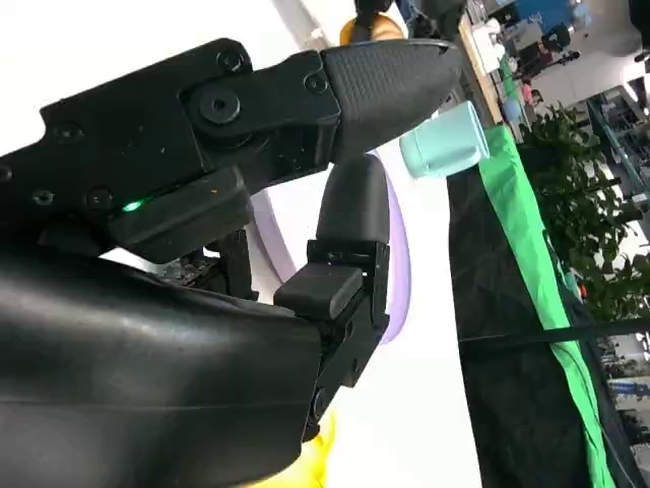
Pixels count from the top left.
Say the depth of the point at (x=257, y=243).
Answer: 25 centimeters
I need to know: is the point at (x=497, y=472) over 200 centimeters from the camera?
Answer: nope
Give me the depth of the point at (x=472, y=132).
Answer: 48 centimeters
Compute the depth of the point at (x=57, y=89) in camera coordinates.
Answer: 18 centimeters
